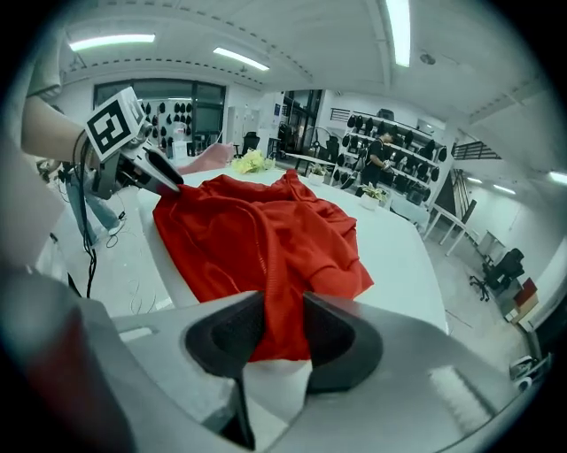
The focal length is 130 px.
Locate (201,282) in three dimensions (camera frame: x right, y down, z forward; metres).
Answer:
(-0.089, 0.061, 0.128)

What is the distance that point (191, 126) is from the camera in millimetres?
2789

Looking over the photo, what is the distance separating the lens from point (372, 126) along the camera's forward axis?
1924mm

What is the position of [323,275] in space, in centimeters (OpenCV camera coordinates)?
(3.8, 4.5, 11.7)

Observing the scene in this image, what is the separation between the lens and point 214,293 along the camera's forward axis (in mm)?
123

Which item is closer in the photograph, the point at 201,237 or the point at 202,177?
the point at 201,237

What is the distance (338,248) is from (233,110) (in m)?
4.521

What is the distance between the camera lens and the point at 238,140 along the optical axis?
3.429 meters

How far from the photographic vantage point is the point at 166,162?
0.638 ft

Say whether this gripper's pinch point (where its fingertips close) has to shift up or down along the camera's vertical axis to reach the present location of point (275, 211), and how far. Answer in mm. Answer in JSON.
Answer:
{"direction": "up", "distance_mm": 76}

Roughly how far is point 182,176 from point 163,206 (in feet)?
1.066

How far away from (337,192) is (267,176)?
0.940 ft

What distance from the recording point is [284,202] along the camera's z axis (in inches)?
8.56

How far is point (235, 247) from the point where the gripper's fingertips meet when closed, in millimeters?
70

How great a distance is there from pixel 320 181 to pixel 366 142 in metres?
2.694

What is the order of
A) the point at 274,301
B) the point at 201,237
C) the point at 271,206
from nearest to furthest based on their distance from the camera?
the point at 274,301
the point at 201,237
the point at 271,206

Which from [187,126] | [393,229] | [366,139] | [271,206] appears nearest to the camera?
[271,206]

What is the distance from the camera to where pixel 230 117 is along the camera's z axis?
3057 millimetres

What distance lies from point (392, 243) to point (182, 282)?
39.8cm

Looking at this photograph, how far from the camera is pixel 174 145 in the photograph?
7.741 ft

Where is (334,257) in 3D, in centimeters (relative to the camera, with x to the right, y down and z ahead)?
(6.3, 3.7, 15.6)

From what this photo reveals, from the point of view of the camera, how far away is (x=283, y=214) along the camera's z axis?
0.597 ft

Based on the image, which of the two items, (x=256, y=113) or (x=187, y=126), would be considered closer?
(x=187, y=126)

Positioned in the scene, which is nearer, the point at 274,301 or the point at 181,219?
the point at 274,301

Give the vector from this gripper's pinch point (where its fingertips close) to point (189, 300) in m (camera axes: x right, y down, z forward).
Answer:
(-0.090, 0.023, 0.006)

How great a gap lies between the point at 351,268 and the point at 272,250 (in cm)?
9.1

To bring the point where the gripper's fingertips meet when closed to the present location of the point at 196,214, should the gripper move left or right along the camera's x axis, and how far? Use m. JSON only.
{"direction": "left", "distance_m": 0.131}
